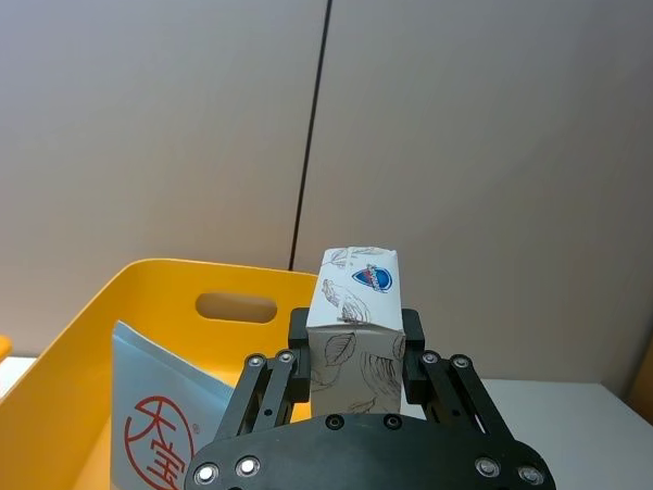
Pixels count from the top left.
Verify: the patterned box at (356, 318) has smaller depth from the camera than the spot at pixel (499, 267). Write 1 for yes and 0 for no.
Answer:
1
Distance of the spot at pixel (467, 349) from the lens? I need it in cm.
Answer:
49.9 cm
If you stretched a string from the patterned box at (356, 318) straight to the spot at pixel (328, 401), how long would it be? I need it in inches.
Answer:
1.5 in
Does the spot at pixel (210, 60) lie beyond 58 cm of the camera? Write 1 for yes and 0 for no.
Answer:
0
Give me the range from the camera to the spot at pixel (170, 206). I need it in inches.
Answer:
15.6 in
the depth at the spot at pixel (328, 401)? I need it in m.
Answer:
0.164 m
